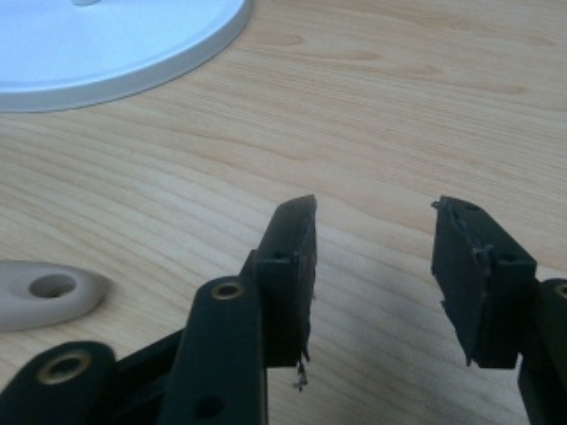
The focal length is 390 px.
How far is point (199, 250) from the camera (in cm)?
14.9
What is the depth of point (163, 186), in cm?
16.8
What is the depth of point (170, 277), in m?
0.14
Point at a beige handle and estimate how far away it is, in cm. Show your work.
Position in the image: (22, 294)
Endpoints: (35, 262), (35, 326)
Apparent span = 326 - 262 = 64 px
Physical span ≈ 2.1 cm
Distance = focal length · physical span / apparent span = 390 · 2.1 / 64 = 12.8 cm
